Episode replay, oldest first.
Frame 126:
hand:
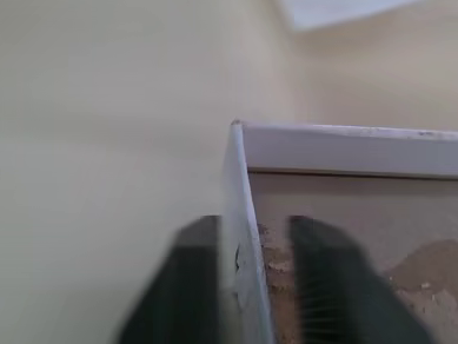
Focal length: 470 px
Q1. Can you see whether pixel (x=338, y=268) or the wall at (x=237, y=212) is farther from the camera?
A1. The wall at (x=237, y=212) is deeper.

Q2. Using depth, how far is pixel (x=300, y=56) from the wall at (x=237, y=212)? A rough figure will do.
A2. Roughly 9 cm.

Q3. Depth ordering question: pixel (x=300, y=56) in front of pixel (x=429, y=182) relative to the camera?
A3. no

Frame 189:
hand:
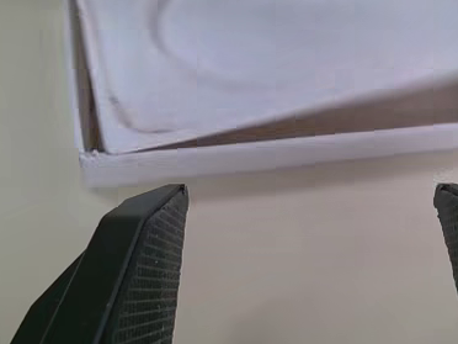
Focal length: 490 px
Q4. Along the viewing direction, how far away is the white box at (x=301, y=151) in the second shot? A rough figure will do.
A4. The white box at (x=301, y=151) in the second shot sits about 16 cm away.

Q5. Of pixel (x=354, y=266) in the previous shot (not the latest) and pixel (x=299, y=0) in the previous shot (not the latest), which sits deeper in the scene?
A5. Probably pixel (x=299, y=0) in the previous shot (not the latest).

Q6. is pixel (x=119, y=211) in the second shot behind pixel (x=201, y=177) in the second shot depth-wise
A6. no

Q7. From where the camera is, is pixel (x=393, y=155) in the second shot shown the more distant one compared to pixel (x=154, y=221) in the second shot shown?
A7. yes

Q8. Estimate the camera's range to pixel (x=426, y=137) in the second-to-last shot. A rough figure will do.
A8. The depth is 13 cm.

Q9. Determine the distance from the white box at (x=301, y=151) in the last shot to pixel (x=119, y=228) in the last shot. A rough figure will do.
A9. Close to 10 cm.

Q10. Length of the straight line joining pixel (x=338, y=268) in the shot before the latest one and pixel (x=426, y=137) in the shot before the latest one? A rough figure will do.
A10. I get 7 cm.

